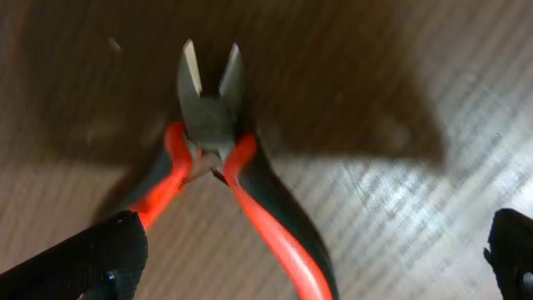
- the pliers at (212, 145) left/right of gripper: left
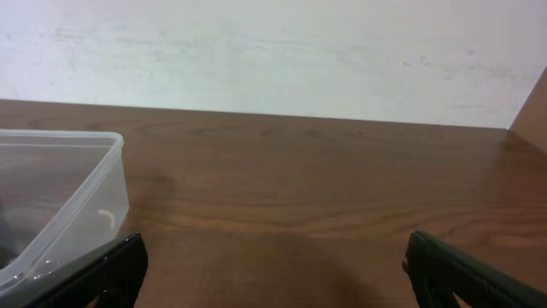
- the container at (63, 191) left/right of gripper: left
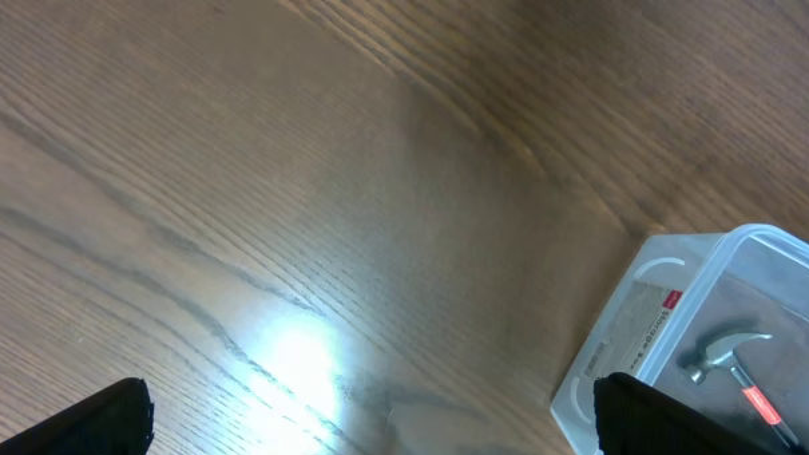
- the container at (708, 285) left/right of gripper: right
